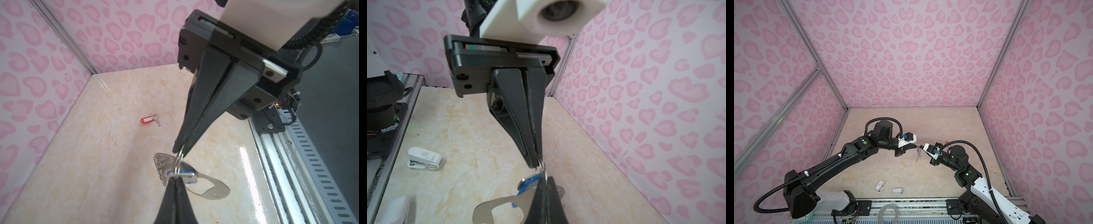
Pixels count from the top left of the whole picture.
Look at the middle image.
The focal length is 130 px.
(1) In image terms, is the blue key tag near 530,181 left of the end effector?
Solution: Yes.
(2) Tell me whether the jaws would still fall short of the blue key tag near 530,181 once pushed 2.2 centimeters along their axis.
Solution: No.
